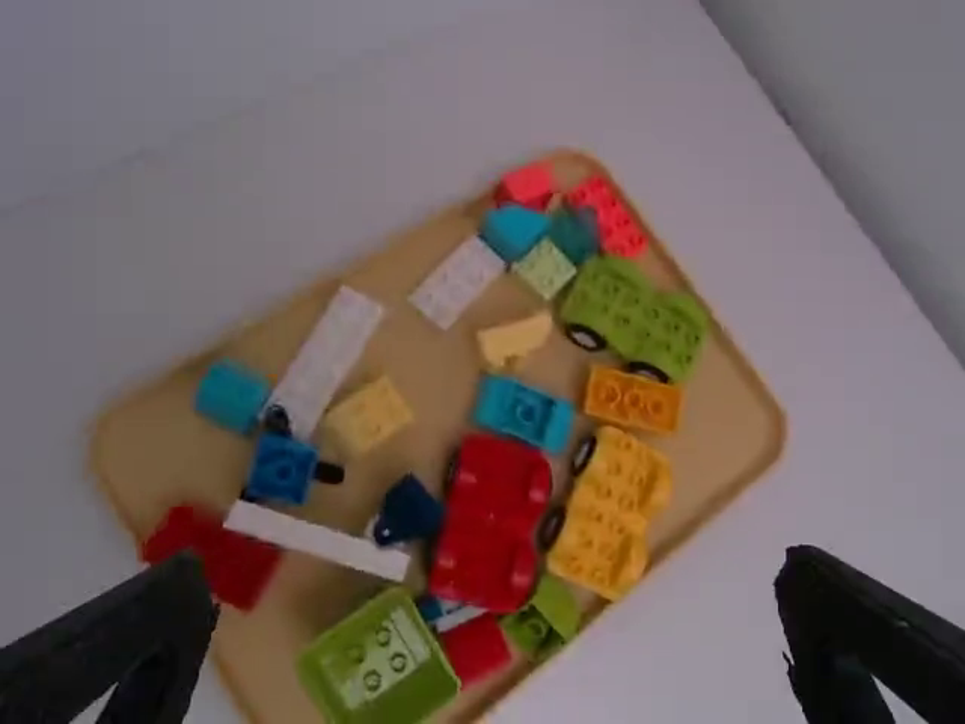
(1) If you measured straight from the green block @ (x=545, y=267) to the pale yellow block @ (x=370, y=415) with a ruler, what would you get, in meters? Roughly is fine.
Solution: 0.15
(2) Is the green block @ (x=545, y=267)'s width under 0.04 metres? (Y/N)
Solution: Y
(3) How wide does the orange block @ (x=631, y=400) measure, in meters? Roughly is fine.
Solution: 0.03
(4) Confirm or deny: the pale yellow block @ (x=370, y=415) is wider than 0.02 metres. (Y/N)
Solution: Y
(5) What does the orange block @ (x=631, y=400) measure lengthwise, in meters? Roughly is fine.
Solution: 0.06
